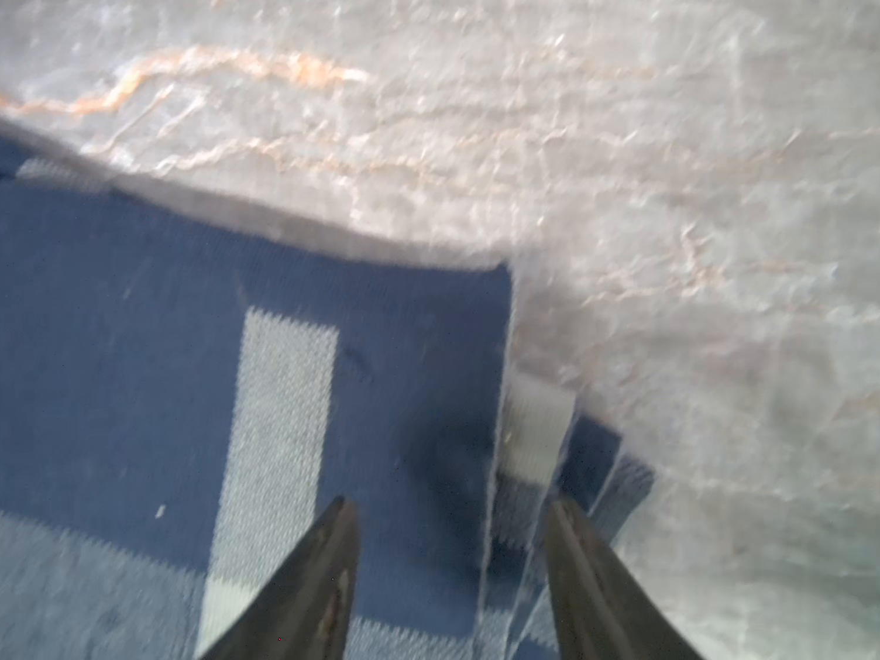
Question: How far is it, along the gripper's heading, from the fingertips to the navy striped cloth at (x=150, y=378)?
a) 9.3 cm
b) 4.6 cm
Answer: b

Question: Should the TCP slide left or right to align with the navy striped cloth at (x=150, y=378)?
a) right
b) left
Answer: b

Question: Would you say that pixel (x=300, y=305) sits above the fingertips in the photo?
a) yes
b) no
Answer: a

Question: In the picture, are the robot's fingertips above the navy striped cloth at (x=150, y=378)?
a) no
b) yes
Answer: a

